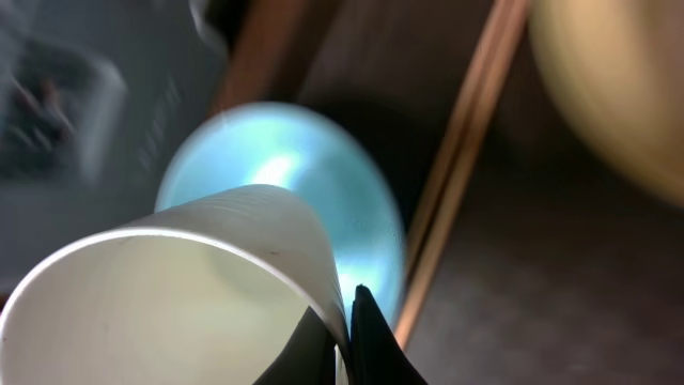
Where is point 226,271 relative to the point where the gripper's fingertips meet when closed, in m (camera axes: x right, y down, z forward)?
(-0.043, -0.004, 0.039)

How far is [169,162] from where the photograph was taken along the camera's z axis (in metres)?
0.208

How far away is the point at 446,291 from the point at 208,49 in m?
0.181

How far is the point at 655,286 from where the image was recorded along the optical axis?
0.459 feet

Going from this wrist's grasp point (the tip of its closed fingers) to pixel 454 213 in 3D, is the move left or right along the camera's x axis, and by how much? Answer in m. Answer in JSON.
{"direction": "right", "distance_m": 0.056}

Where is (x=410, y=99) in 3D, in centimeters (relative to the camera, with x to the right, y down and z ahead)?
(3.6, -4.5, 17.3)

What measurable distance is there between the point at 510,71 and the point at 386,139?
2.53 inches

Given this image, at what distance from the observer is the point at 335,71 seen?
187 mm

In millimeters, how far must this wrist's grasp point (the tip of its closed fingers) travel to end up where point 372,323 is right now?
21

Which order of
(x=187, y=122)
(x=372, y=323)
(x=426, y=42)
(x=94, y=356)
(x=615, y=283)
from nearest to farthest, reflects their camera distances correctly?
(x=372, y=323) → (x=94, y=356) → (x=615, y=283) → (x=426, y=42) → (x=187, y=122)

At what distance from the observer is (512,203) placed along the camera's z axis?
15.8 cm

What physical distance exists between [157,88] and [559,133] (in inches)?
7.69

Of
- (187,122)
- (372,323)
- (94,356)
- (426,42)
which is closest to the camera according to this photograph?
(372,323)

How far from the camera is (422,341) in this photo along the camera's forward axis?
173mm

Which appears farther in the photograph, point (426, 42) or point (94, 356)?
point (426, 42)

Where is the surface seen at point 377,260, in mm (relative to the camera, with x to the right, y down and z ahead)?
(20, 36, 179)

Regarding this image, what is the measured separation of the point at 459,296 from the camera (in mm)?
166

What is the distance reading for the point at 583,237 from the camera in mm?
148

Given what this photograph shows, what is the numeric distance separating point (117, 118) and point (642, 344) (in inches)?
10.10

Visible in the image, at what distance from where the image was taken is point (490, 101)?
15.8 cm

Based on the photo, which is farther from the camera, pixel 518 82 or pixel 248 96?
pixel 248 96

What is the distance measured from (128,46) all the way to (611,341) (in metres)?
0.250

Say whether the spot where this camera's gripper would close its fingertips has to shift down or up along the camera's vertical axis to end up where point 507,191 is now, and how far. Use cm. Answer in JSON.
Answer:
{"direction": "up", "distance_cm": 3.4}

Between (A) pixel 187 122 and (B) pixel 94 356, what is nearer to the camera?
(B) pixel 94 356

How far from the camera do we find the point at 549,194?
0.152 m

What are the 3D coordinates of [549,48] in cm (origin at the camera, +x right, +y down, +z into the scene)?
(9.2, -6.2, 15.1)

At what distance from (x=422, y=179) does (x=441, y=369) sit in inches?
3.71
